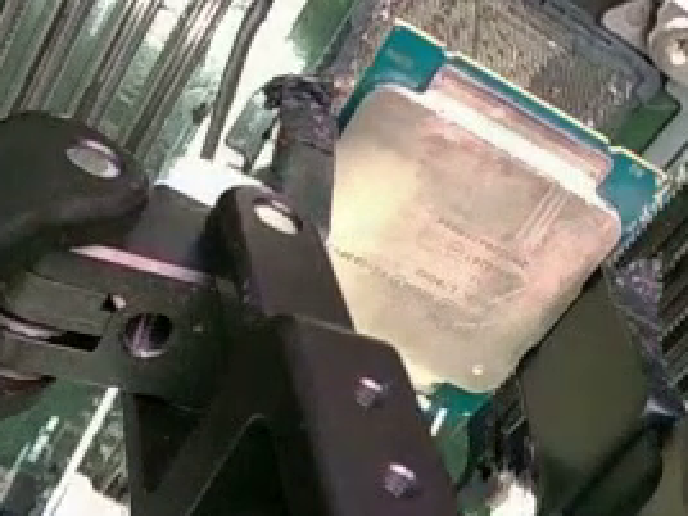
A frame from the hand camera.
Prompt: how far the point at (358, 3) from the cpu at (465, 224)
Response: 0.050 m

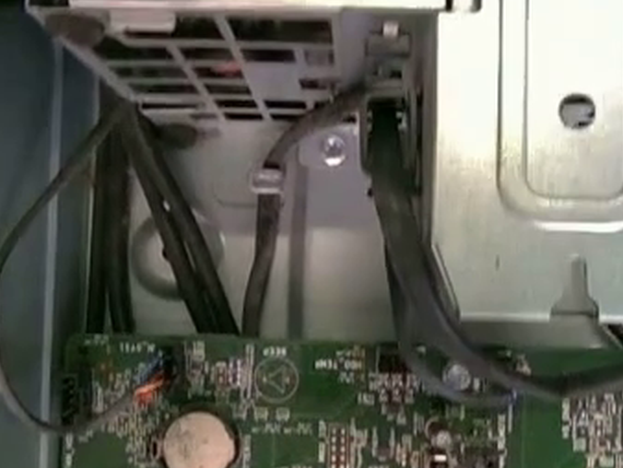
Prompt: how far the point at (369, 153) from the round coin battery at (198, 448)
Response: 0.101 m

